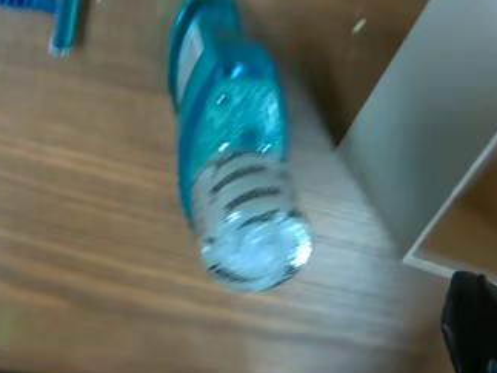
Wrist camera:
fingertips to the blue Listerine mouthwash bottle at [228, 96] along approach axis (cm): 8.0
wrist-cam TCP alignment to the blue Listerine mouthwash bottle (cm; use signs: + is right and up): 0.8, 0.6
